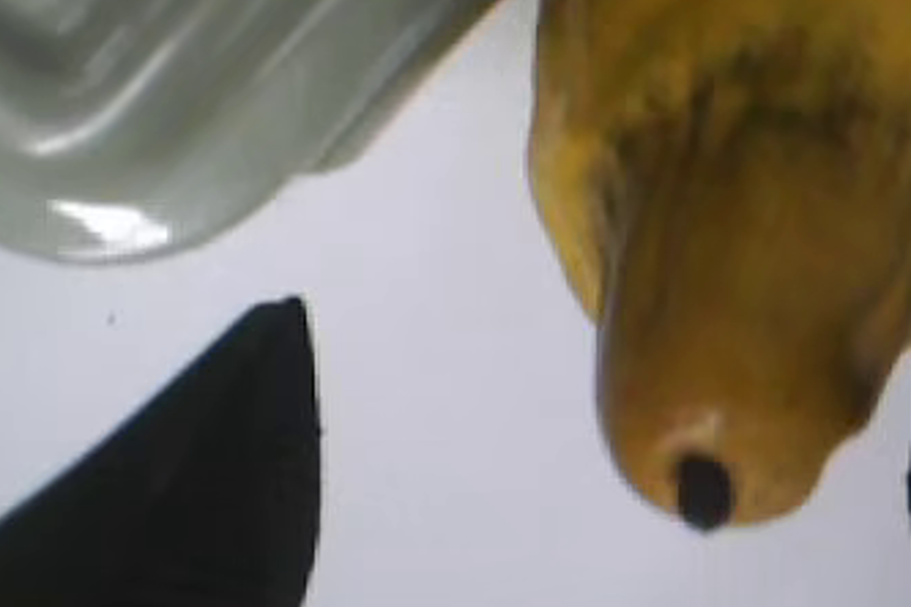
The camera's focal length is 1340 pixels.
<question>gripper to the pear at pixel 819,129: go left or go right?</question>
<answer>right</answer>
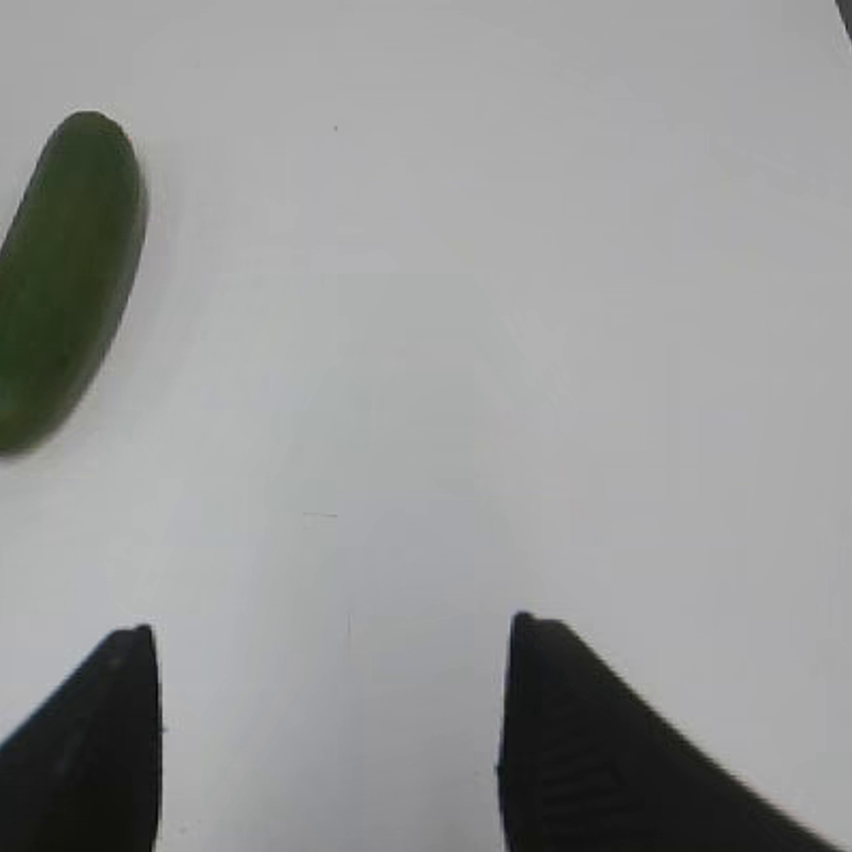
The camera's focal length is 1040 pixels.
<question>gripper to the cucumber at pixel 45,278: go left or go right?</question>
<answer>left</answer>
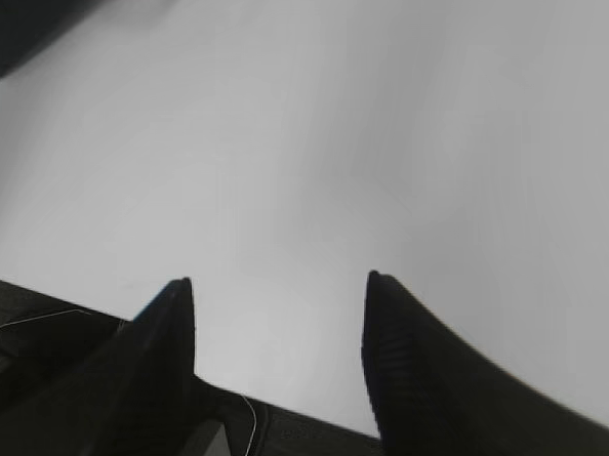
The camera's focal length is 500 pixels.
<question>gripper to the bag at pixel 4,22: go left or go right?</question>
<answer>left</answer>
